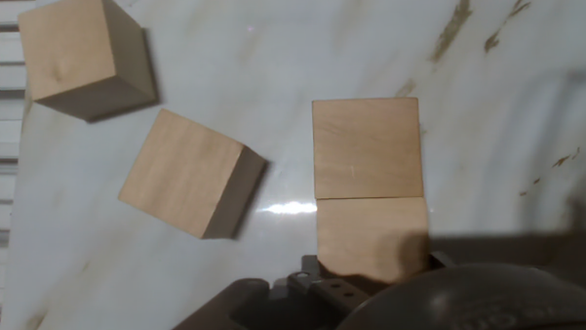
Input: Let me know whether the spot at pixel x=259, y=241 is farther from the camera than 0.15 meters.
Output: Yes.
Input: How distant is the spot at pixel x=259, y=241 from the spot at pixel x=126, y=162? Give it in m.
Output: Around 0.096 meters.
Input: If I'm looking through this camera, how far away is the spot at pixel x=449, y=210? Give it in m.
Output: Around 0.245 meters.
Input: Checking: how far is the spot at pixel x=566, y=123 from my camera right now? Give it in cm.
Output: Around 24.3 centimeters.
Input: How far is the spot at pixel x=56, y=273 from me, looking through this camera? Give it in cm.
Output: Around 26.8 centimeters.
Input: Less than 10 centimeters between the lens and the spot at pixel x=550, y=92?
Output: No.
